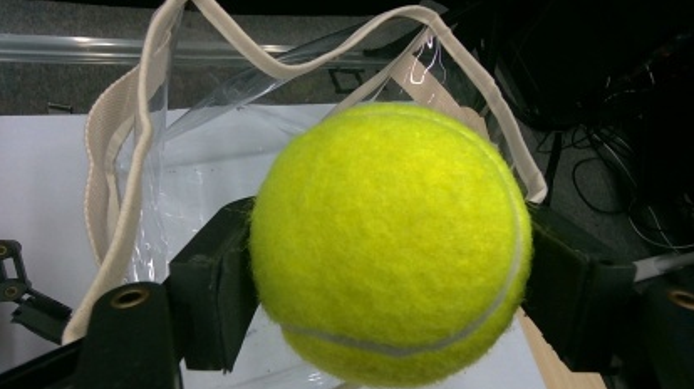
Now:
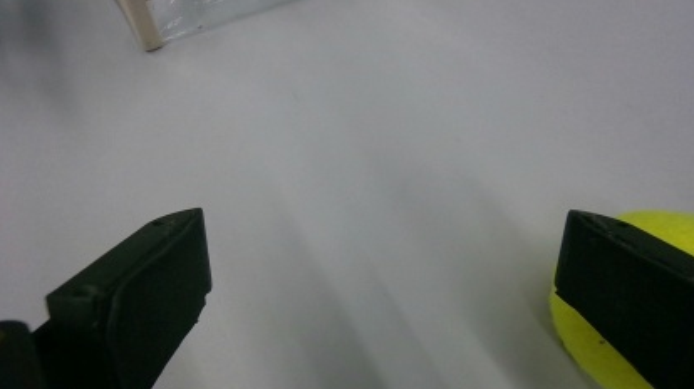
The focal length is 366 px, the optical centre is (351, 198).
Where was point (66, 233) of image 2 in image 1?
out of view
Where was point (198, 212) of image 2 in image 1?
on the gripper
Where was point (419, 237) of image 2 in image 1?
out of view
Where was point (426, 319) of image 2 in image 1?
out of view
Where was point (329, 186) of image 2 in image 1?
out of view
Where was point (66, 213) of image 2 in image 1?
out of view
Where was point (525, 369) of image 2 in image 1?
out of view
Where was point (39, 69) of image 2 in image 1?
out of view
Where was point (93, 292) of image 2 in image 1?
on the gripper
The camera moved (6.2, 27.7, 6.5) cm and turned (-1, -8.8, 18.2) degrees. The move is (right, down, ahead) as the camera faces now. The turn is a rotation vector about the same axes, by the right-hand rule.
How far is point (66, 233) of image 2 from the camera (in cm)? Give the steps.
Match in image 1: out of view, so can't triangulate
Depth by eye ≈ 16.3 cm
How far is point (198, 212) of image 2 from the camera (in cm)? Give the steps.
Match in image 1: it moves with the camera, so can't triangulate
Depth by eye ≈ 8.6 cm
